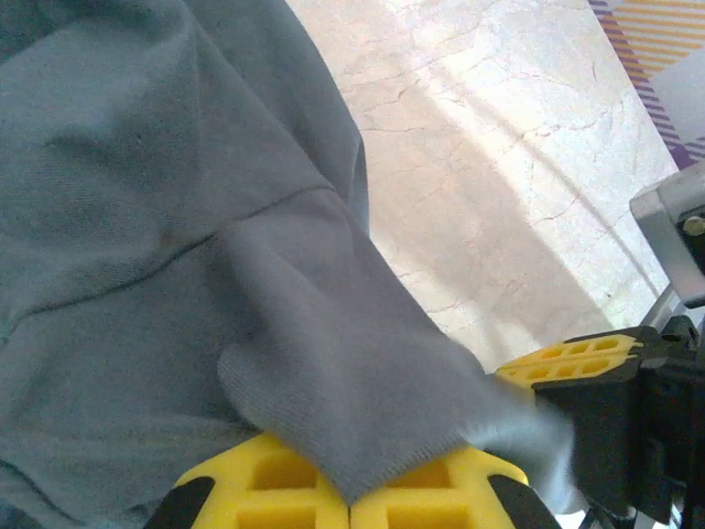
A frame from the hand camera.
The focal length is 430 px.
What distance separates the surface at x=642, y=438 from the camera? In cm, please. 15 centimeters
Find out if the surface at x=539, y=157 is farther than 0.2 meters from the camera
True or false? true
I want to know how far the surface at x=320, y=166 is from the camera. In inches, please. 8 inches
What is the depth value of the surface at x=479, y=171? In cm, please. 30 centimeters
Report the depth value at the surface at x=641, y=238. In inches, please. 15 inches
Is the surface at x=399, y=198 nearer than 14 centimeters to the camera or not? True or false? false
